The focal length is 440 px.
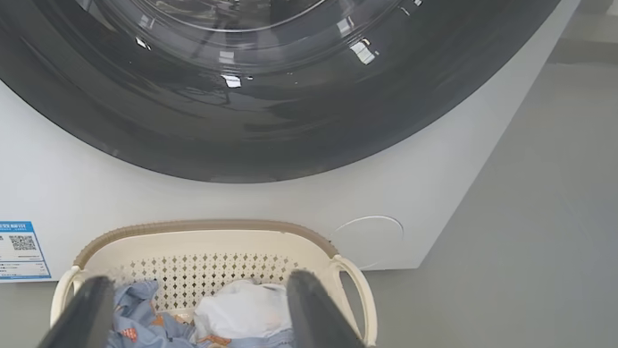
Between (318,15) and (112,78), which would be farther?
(318,15)

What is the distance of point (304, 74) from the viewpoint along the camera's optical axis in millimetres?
405

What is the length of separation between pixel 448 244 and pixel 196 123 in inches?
19.61

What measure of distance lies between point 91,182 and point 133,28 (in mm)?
168

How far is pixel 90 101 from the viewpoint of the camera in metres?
0.334

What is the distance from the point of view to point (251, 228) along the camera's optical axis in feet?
1.654

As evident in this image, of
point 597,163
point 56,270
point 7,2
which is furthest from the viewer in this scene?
point 597,163

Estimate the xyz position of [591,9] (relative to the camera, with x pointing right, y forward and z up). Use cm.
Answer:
(85.9, 159.6, 50.6)

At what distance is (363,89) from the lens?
0.403 metres

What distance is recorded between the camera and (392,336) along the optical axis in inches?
23.00

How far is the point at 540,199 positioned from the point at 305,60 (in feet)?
2.072

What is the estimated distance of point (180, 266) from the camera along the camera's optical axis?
19.74 inches

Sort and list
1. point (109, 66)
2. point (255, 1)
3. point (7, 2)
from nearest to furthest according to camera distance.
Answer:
point (7, 2), point (109, 66), point (255, 1)

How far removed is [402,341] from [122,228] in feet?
1.231

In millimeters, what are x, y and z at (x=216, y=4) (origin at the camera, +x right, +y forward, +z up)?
(-82, 392, 149)

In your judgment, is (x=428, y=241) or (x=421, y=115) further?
(x=428, y=241)

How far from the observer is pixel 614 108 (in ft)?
4.035

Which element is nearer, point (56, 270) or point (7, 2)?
point (7, 2)

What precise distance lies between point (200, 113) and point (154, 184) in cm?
11.7

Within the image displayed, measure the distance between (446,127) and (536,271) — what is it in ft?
1.197

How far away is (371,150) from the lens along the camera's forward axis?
43.4 centimetres

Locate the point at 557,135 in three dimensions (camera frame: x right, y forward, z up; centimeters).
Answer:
(51.7, 107.3, 7.8)

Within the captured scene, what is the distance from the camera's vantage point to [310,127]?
1.330ft
